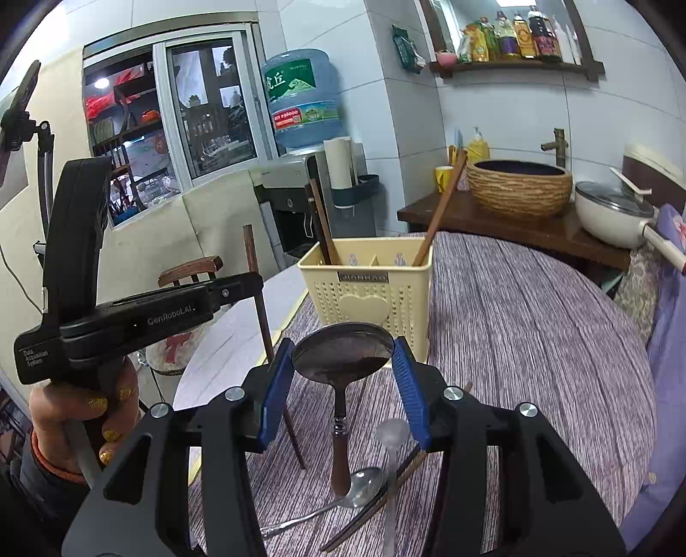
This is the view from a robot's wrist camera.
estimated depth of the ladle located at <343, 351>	11.7 cm
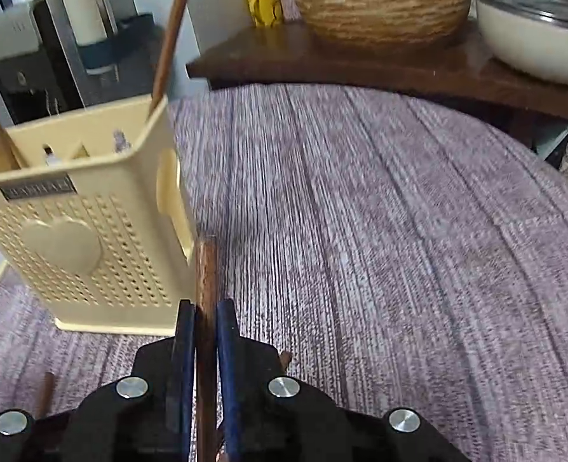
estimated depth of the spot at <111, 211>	18.7 cm
